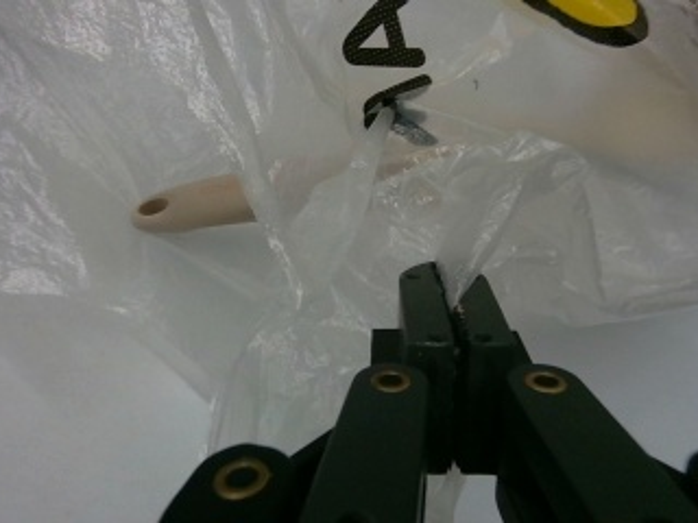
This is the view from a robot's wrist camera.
I want to know how far point (452, 303) is from the camera. Measure in centimeters. 9.1 cm
Depth to point (116, 395), please. Measure in centimeters. 20.2 cm
Which object has the greater depth, point (208, 297) or point (138, 487)? point (208, 297)
Point (583, 412) or point (68, 245): which one is farther away from the camera? point (68, 245)
Estimate the distance between the camera and point (203, 391). Measure in centimeters. 20.0 cm
